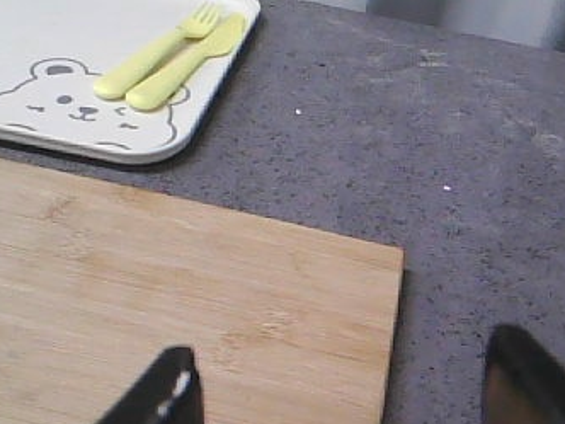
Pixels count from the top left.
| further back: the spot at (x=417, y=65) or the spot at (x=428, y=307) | the spot at (x=417, y=65) |
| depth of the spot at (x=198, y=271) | 40.2 centimetres |
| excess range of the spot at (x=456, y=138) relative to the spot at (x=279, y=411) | 22.4 centimetres |
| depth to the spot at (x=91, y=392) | 34.1 centimetres |
